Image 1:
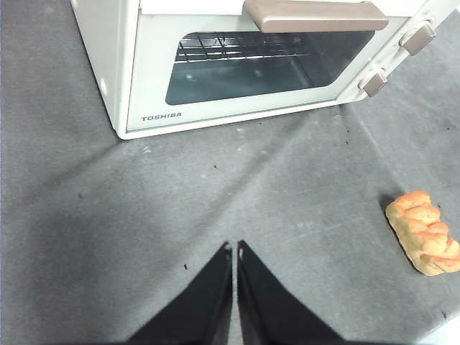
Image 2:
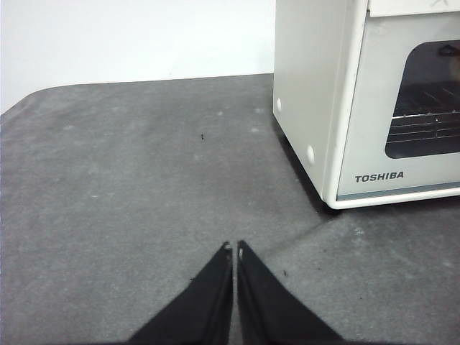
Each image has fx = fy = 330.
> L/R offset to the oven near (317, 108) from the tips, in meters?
right: 0.068 meters
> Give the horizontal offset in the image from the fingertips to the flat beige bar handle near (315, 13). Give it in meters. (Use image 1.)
right: 0.061 meters
